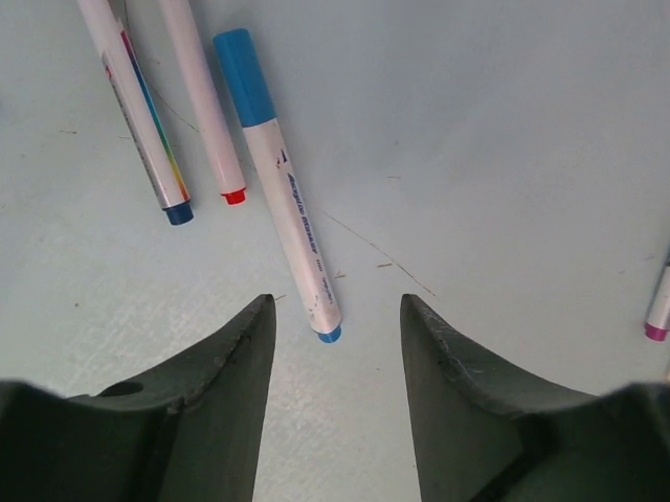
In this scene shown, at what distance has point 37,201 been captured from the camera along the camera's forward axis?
164 mm

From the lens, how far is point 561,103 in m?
0.18

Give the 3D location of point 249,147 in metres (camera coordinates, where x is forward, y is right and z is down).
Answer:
(0.163, -0.031, -0.037)

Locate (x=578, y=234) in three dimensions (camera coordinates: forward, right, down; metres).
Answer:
(0.198, 0.109, -0.007)

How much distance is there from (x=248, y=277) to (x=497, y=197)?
0.356ft

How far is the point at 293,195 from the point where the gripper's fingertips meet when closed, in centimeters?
4.8

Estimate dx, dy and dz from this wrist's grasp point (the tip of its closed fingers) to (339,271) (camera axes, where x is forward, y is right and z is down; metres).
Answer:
(0.040, 0.001, -0.009)

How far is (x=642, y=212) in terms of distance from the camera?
0.20m

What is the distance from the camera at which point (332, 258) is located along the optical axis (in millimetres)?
187

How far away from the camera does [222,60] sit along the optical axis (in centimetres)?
14.9

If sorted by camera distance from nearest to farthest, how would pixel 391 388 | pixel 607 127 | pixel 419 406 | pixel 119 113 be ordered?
pixel 419 406 < pixel 119 113 < pixel 607 127 < pixel 391 388

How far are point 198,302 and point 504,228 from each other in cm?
13.2

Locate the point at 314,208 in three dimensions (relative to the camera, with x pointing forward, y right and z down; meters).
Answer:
(0.178, -0.008, -0.017)

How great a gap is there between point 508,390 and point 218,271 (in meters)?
0.13

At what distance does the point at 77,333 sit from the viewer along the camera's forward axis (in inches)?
7.22

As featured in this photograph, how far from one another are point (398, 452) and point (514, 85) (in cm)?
18.0

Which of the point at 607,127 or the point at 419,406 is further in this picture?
the point at 607,127

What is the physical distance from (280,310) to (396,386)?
0.07 metres

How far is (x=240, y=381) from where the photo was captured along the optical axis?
9.5cm

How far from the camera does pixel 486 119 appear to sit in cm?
17.4

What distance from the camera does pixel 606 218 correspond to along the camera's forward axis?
196 mm

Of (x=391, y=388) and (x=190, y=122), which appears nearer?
(x=190, y=122)

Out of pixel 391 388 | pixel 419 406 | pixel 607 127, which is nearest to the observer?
pixel 419 406

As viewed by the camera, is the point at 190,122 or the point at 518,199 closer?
the point at 190,122

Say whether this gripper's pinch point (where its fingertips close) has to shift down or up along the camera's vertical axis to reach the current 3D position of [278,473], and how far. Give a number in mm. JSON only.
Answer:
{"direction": "down", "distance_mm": 92}

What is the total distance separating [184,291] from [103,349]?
43 mm

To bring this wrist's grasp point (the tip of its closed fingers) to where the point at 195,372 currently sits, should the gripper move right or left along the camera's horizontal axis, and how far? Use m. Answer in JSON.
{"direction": "left", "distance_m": 0.027}
